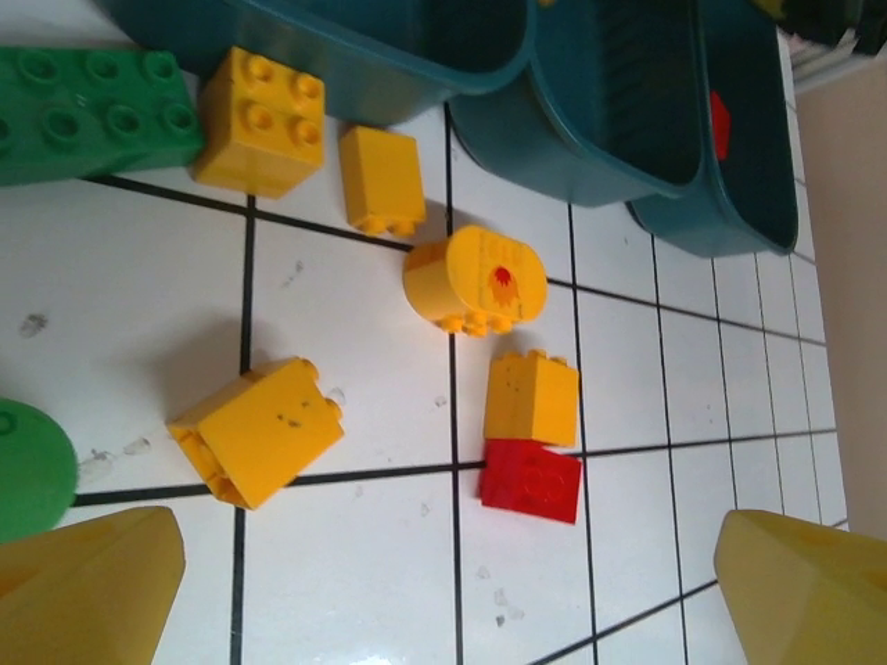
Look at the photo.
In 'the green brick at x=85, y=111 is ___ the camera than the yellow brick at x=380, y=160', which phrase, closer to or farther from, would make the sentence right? closer to
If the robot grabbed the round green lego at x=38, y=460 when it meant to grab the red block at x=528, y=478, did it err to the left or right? left
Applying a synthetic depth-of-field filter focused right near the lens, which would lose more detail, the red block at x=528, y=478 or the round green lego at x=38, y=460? the red block
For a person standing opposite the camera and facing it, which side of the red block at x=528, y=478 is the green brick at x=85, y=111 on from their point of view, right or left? right
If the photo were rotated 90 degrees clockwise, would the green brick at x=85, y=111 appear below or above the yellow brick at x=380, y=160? above
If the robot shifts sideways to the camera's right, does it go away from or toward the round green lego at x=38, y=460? away from
